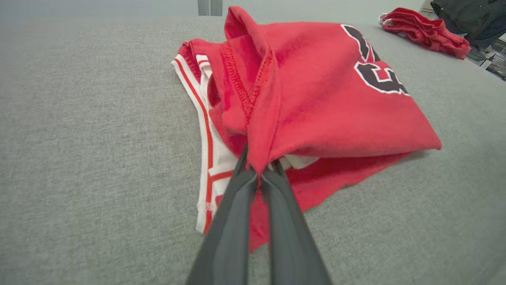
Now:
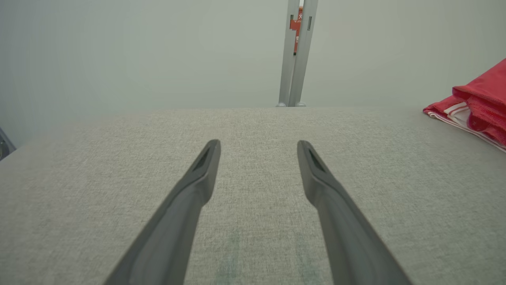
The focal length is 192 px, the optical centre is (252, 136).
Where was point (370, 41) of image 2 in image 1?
out of view
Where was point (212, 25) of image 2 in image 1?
out of view
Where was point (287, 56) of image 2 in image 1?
out of view
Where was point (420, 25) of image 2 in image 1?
out of view
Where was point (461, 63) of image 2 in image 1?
out of view
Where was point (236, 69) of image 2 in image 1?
out of view
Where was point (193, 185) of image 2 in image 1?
on the gripper
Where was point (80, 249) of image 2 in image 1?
out of view
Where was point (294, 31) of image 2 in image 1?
out of view
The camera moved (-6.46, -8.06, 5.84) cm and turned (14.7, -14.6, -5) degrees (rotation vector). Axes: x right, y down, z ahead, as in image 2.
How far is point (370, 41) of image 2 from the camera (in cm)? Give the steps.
Match in image 1: out of view, so can't triangulate
Estimated depth ≈ 57.2 cm
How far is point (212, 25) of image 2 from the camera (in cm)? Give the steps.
Match in image 1: out of view, so can't triangulate
Estimated depth ≈ 51.2 cm
